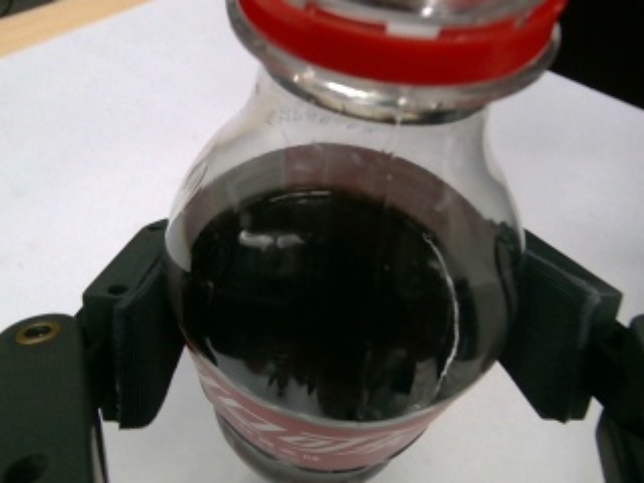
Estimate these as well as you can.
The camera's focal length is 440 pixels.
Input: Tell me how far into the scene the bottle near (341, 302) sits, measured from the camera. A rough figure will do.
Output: Its depth is about 7 cm.
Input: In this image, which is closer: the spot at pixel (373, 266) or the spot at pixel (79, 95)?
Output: The spot at pixel (373, 266), I think.
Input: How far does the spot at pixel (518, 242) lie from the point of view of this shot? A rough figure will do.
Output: Roughly 8 cm from the viewpoint.
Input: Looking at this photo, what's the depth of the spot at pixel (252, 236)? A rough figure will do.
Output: About 7 cm.
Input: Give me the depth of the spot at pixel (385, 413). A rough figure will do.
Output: The spot at pixel (385, 413) sits about 7 cm away.
